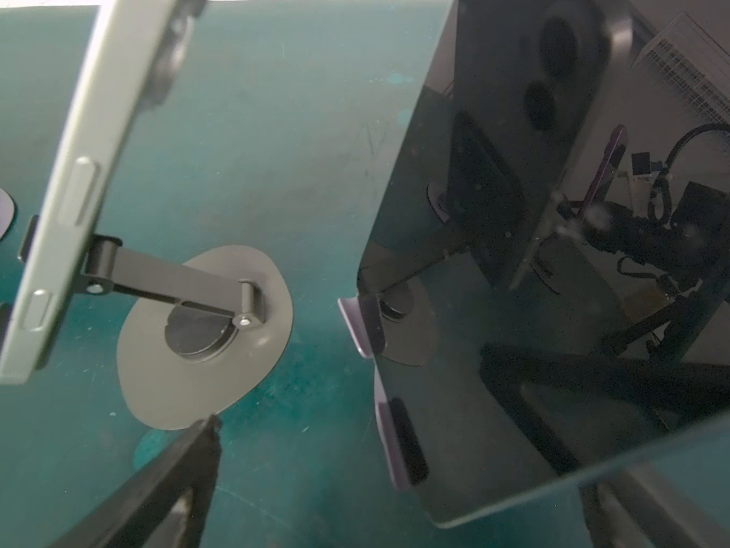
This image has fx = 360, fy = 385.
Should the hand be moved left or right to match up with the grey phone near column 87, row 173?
left
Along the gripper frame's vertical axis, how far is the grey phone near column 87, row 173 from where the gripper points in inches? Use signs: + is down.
-2.6
